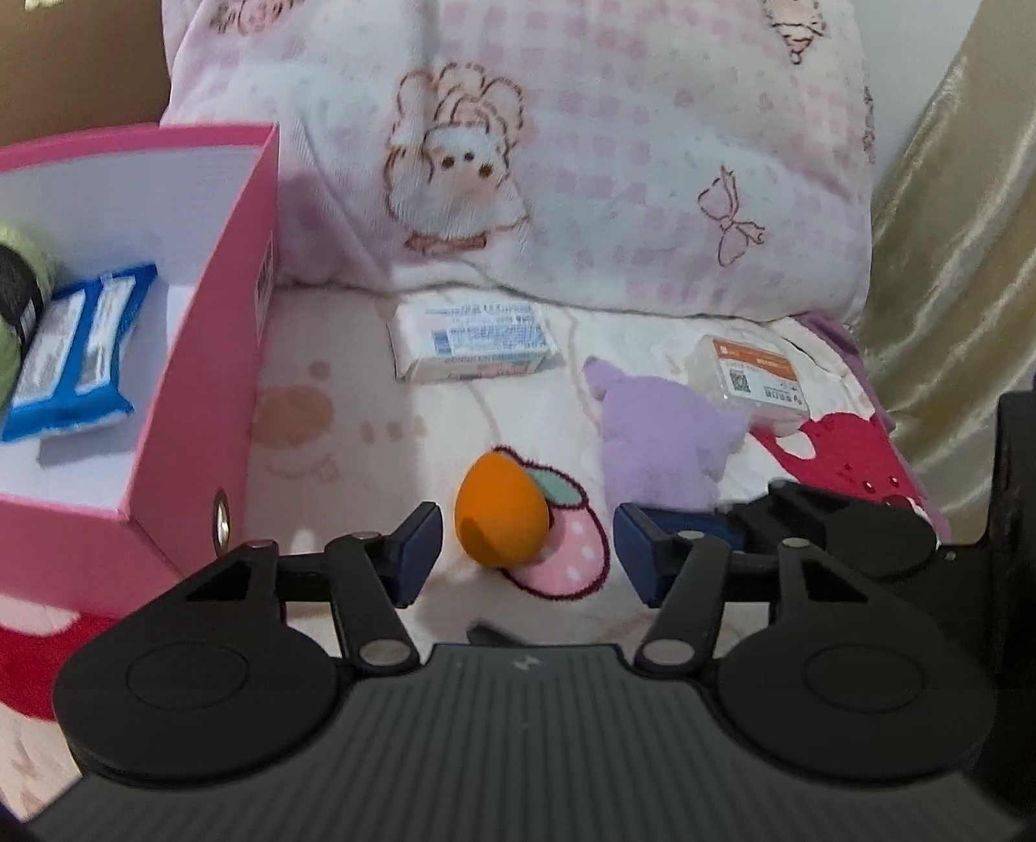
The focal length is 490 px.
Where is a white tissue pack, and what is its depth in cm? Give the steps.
Pixel: (469, 340)
Edge pixels: (392, 343), (549, 336)
Apparent size = sqrt((549 - 392)^2 + (343 - 336)^2) = 157 px
True size ≈ 8.8 cm
Distance = focal length * true size / apparent size = 490 * 8.8 / 157 = 27.5 cm
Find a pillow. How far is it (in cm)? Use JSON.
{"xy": [653, 156], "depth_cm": 28.6}
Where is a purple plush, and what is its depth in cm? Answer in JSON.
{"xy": [667, 448], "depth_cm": 23.9}
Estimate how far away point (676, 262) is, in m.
0.33
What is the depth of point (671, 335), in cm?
34.3
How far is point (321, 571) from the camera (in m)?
0.08
